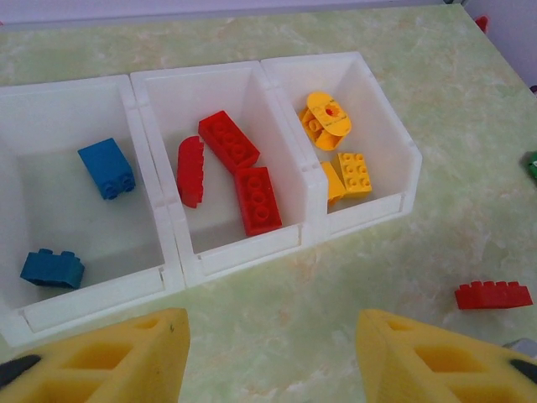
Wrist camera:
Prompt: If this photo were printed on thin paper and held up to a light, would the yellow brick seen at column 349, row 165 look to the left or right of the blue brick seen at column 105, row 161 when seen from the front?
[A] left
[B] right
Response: [B] right

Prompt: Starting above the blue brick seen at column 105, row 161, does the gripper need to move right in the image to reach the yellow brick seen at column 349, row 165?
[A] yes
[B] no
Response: [A] yes

